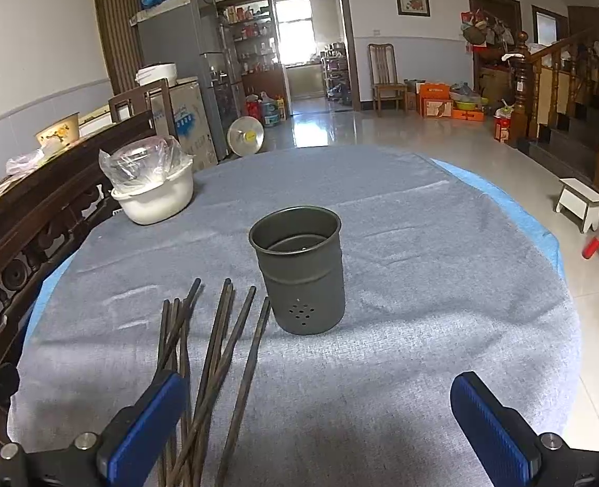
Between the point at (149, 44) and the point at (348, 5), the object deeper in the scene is the point at (348, 5).
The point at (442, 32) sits 358 centimeters from the camera.
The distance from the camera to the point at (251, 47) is 387 centimeters.
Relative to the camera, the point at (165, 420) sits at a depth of 8 centimeters.
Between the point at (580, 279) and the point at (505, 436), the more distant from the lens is the point at (580, 279).
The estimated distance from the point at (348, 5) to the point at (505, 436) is 487 centimeters.
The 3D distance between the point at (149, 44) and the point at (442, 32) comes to 383 centimeters.
